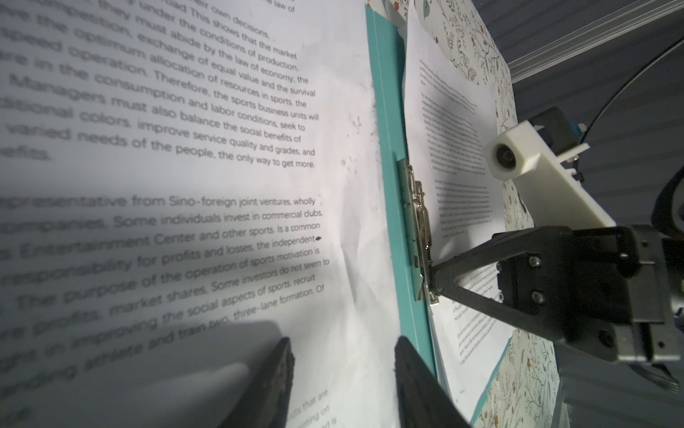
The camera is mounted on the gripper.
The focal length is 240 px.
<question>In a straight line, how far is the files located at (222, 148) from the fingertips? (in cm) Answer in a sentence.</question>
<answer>The gap from the gripper tips to the files located at (222, 148) is around 8.6 cm.</answer>
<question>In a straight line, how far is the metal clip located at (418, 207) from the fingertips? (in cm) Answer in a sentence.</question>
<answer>The gap from the gripper tips to the metal clip located at (418, 207) is around 11.4 cm.</answer>
